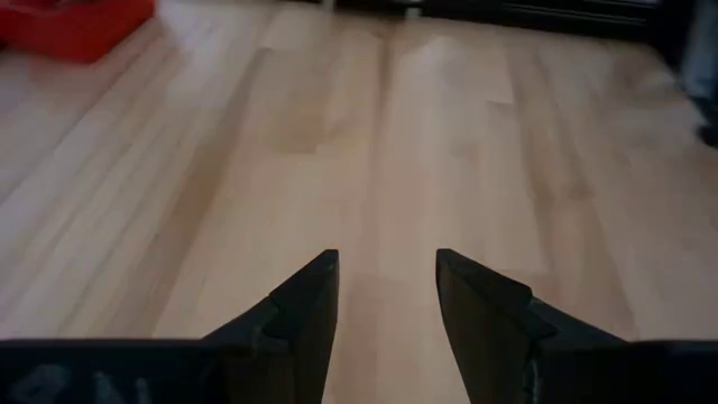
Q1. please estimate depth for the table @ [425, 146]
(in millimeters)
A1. 320mm.

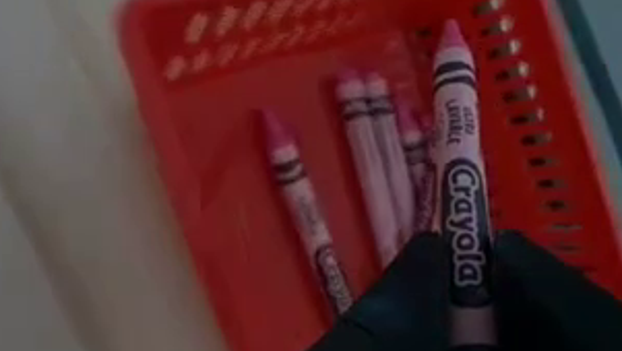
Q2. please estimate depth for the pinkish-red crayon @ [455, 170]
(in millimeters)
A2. 106mm.

